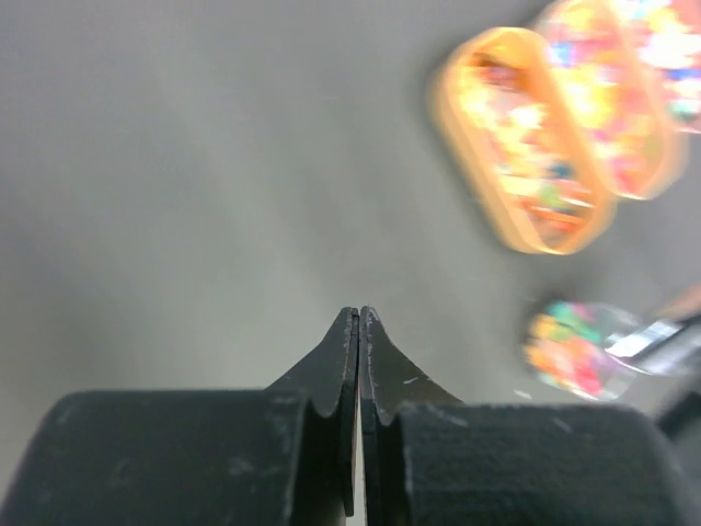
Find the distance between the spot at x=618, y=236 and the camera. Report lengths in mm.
Roughly 455 mm.
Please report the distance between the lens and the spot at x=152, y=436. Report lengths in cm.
Around 3.2 cm.
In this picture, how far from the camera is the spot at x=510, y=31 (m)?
Estimated at 0.351 m.
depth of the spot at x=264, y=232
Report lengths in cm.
32.2 cm.
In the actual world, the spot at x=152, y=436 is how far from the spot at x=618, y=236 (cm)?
I get 51.8 cm.
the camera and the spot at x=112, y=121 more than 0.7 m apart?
No.
